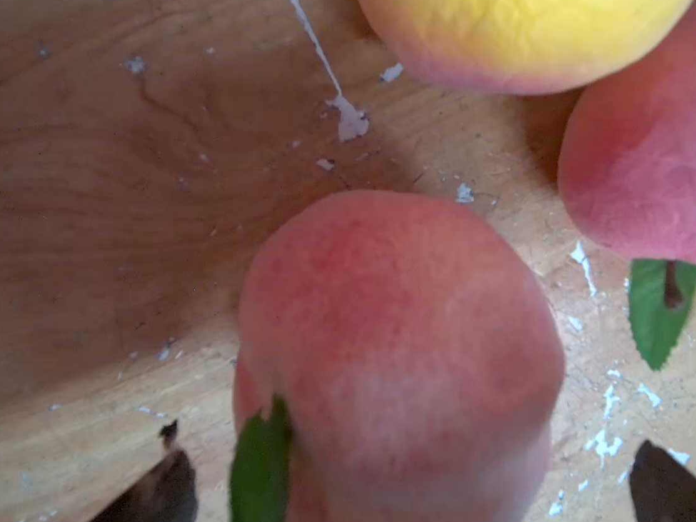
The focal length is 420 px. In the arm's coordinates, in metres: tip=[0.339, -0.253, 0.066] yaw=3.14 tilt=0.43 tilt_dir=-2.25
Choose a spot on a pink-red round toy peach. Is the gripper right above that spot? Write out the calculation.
Pink-red round toy peach: pixel (398, 340)
Where the gripper would land: (399, 472)
Gap right in the picture ~ -0.006 m
Gap up in the picture ~ 0.037 m
Picture right, in the arm's axes = (cos(yaw), sin(yaw)) = (cos(3.14), sin(3.14)) = (-1.000, 0.002)
Picture up, in the arm's axes = (-sin(yaw), cos(yaw)) = (-0.002, -1.000)
Move = gap right * picture right + gap up * picture up = -0.006 * (-1.000, 0.002) + 0.037 * (-0.002, -1.000) = (0.006, -0.037) m
New position = tip + move = (0.339, -0.253) + (0.006, -0.037) = (0.345, -0.290) m
Length of the move = sqrt(0.006**2 + (-0.037)**2) = 0.037 m
Lined up (within 0.02 m)? 0.037 >= 0.02, so no
